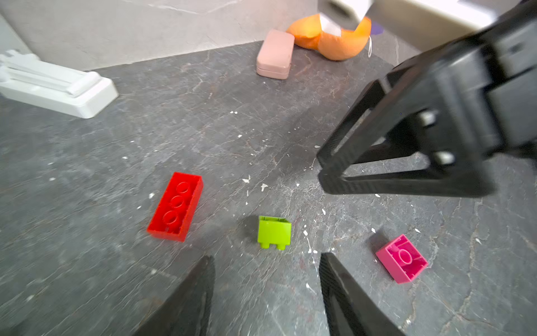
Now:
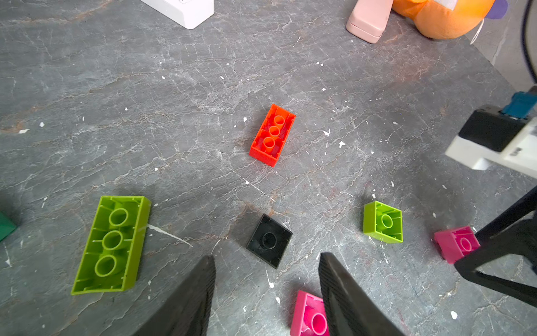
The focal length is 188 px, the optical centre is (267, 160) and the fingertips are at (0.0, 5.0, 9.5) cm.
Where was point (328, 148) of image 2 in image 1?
[249, 196]
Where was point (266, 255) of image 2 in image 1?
out of view
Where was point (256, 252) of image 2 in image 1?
out of view
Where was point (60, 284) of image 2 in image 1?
out of view
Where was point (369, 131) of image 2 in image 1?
[291, 164]
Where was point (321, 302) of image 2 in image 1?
out of view
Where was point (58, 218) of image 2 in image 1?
out of view
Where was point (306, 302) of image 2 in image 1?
out of view
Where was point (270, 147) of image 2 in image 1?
[172, 222]
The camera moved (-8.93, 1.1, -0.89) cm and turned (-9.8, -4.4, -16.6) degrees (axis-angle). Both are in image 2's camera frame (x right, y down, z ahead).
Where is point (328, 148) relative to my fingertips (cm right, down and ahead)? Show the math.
In image 1: (249, 196)
Lens distortion: small
Without the rotation = (249, 196) rotated by (9.8, 4.4, 16.6) degrees = (259, 159)
Parallax in x = 259 - 328 = -69 px
Pixels from centre = 259 - 267 = -8 px
Depth = (focal length × move right - pixels from centre × move ahead) / parallax = (188 × (-8.93) - (-8) × (-0.89)) / (-69) = (-1678.84 - 7.12) / (-69) = -1685.96 / (-69) = 24.4 cm
Right of the camera = (x - centre x) × depth / focal length = (328 - 267) × 24.4 / 188 = 7.9 cm
Down from the camera = (y - centre y) × depth / focal length = (148 - 160) × 24.4 / 188 = -1.6 cm
From the fingertips = (right, down, depth) - fingertips = (7.9, -1.6, 24.4) - (0.0, 5.0, 9.5) = (7.9, -6.6, 14.9) cm
Between the fingers? no
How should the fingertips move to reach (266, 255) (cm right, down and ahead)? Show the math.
In image 1: out of view, so can't triangulate
Depth by eye ≈ 16.1 cm
Right of the camera ≈ -0.2 cm
Down from the camera ≈ 7.6 cm
From the fingertips = (right, down, depth) - fingertips = (-0.2, 7.6, 16.1) - (0.0, 5.0, 9.5) = (-0.2, 2.6, 6.6) cm
Between the fingers? no
